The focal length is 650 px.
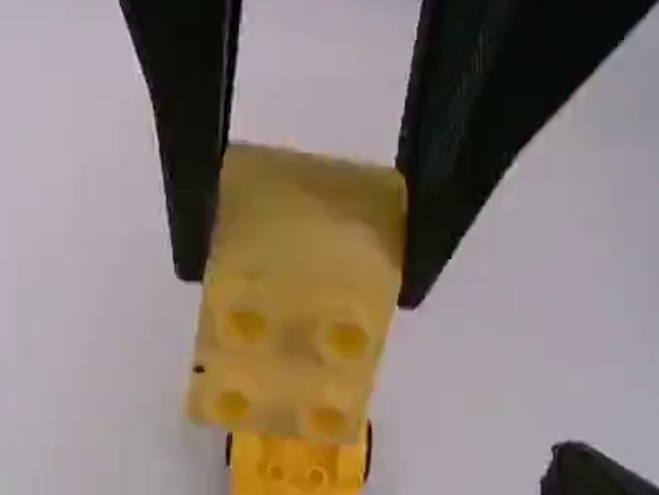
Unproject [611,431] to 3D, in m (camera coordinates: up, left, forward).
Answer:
(-0.085, -0.131, 0.315)

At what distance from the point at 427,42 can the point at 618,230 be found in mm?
303

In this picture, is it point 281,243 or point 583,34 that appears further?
point 281,243

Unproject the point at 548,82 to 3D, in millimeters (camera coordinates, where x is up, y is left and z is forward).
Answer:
(20, -26, 80)

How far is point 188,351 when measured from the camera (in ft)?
1.021

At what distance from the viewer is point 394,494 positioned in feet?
0.946

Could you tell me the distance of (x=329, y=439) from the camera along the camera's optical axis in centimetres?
10.7

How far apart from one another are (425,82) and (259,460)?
19.9 centimetres

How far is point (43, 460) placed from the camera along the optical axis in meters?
0.277

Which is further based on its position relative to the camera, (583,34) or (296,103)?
(296,103)

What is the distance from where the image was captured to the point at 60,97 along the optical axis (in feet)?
1.276

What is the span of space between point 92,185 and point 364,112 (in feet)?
0.559

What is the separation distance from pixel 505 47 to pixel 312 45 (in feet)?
1.230

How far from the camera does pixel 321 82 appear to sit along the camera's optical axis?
1.363 ft

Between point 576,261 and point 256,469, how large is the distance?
20.7 centimetres

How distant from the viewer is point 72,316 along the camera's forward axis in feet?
1.030

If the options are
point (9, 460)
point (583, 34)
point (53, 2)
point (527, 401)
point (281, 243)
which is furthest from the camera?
point (53, 2)

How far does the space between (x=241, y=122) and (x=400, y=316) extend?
154 mm

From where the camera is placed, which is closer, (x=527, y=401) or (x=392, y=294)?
(x=392, y=294)

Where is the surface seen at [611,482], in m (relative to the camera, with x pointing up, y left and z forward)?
(-0.028, -0.033, 0.081)

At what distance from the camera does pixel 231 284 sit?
98 mm

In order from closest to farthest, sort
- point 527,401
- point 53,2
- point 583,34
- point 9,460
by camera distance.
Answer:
point 583,34, point 9,460, point 527,401, point 53,2

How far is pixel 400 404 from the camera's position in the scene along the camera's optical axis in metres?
0.310
